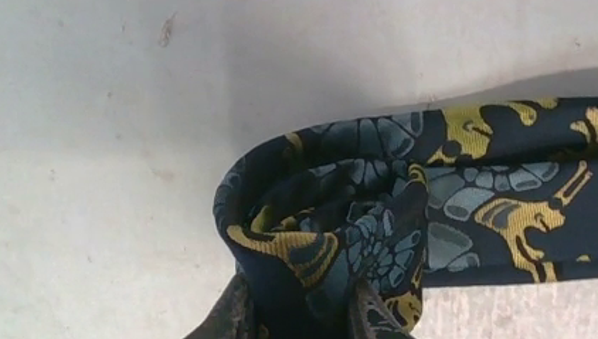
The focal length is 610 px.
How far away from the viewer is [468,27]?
183 mm

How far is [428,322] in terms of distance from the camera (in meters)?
0.21

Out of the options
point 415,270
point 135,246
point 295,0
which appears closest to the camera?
point 415,270

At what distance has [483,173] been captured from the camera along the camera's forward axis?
0.18 meters

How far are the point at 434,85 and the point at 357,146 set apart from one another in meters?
0.03

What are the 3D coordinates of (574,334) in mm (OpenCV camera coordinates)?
(99, 59, 210)

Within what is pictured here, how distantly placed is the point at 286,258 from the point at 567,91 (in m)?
0.12

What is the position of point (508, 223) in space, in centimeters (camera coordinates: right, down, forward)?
(6.6, 1.7, 18.8)

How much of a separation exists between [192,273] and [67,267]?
42 millimetres

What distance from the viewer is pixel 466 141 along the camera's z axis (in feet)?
0.60

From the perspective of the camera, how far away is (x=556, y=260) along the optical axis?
0.19 m

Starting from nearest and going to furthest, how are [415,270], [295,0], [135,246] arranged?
1. [415,270]
2. [295,0]
3. [135,246]

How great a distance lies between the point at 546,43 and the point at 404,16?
44 millimetres

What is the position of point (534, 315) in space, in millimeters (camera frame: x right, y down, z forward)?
(83, 51, 208)

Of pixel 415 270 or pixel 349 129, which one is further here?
pixel 349 129

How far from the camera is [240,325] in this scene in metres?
0.11

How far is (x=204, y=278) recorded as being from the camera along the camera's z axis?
0.20 meters

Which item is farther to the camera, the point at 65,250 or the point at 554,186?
the point at 65,250

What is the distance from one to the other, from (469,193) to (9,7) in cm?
14.8

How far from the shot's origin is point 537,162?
0.18 meters

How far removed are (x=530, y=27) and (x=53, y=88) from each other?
0.14 m

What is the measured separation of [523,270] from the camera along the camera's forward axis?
19.3 cm
